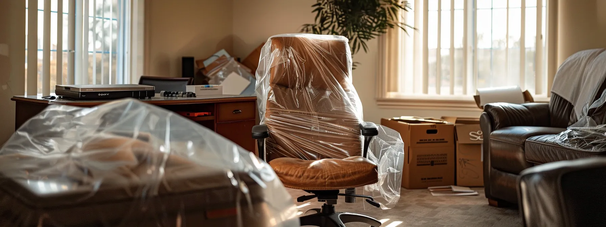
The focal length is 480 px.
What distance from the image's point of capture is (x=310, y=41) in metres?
2.59

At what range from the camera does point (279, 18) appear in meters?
4.66

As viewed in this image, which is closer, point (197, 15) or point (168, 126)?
point (168, 126)

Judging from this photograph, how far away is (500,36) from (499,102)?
2.72 feet

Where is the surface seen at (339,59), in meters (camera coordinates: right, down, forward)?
(0.20, -0.29, 2.62)

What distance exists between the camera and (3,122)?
297 centimetres

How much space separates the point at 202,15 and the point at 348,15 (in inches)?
59.1

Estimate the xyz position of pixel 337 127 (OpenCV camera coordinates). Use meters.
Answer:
(0.18, 0.07, 2.50)

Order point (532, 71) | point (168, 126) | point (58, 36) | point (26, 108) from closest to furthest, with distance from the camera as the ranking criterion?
point (168, 126) < point (26, 108) < point (58, 36) < point (532, 71)

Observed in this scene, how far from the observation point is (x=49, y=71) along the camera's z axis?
10.7 feet

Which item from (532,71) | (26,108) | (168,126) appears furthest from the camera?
(532,71)

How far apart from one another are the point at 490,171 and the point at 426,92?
4.70ft

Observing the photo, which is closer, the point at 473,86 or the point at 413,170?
the point at 413,170

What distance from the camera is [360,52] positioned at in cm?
436

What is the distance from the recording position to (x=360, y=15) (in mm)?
3871

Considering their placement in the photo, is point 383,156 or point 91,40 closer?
point 383,156

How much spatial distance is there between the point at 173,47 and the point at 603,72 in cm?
326

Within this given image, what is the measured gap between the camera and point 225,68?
169 inches

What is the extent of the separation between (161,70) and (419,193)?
7.81 feet

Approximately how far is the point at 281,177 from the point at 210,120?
3.23ft

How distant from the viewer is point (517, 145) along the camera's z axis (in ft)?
8.52

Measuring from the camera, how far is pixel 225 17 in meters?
4.81

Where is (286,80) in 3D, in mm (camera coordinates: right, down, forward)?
(-89, -174, 2553)
